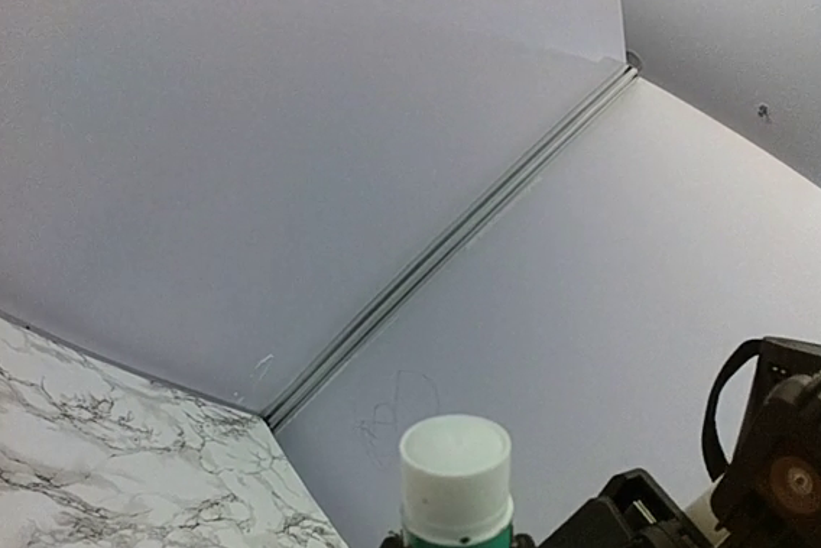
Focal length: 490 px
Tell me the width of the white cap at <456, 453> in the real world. 1.7 cm
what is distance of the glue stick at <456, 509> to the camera 6.9 cm
